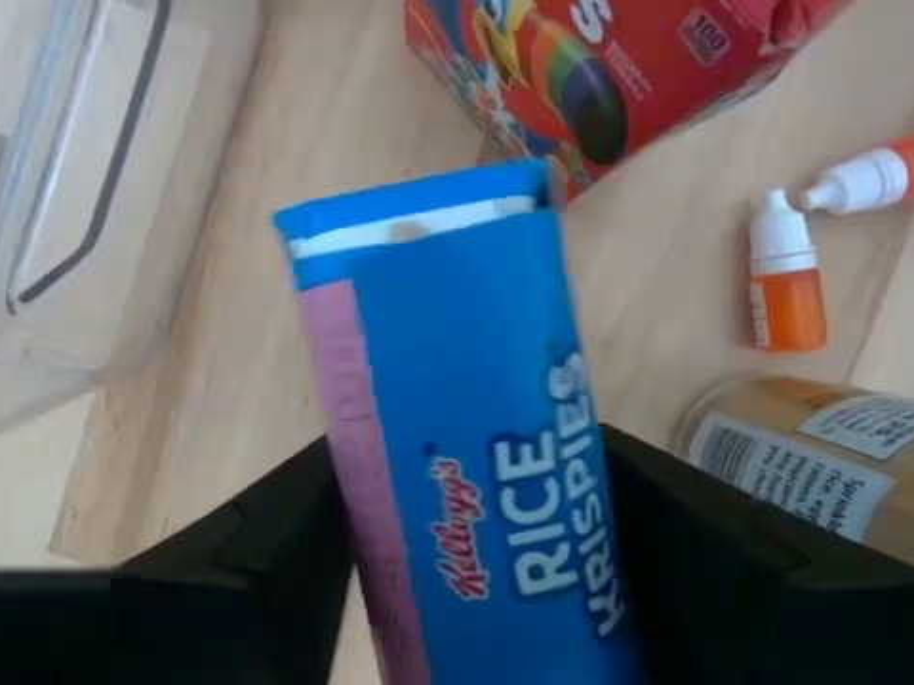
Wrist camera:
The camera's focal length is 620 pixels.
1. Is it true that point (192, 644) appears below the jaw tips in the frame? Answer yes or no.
Yes.
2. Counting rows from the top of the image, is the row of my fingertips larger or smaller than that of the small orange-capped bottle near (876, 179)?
Larger.
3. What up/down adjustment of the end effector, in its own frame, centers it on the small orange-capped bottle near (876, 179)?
Up by 1.6 inches.
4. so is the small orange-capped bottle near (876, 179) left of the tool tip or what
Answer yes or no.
No.
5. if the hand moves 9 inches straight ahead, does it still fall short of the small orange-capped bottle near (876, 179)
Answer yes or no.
No.
